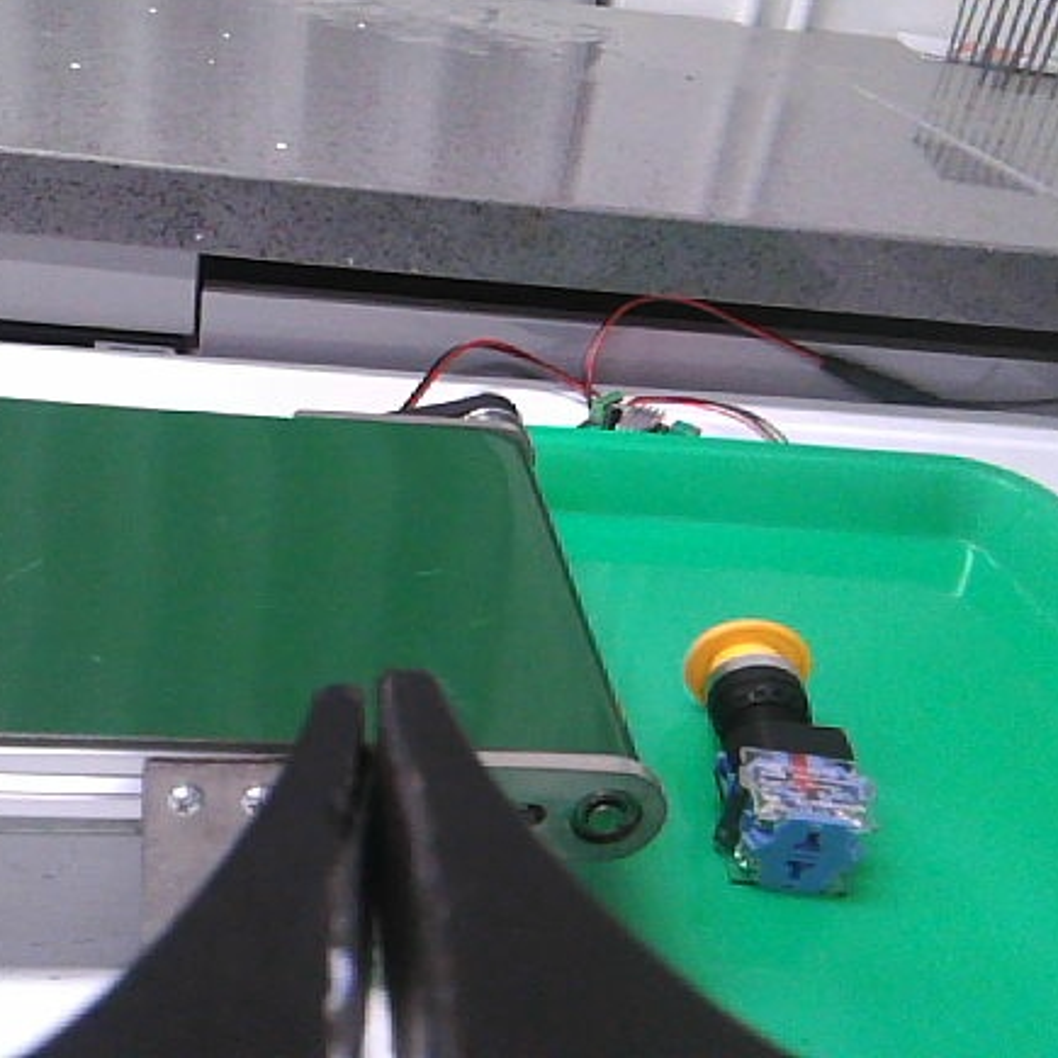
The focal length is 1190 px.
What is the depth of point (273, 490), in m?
0.347
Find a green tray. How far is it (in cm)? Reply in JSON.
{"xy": [981, 623], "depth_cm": 44.3}
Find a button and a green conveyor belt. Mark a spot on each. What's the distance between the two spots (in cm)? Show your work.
Button: pixel (779, 747), depth ≈ 33.1 cm
Green conveyor belt: pixel (35, 560), depth ≈ 30.4 cm
Gap across the image ≈ 20.5 cm
Depth gap = 33.1 - 30.4 = 2.7 cm
Distance = √(gap across the image² + depth gap²) = √(20.5² + 2.7²) = 20.7 cm
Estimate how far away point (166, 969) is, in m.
0.069
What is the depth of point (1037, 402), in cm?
61.6
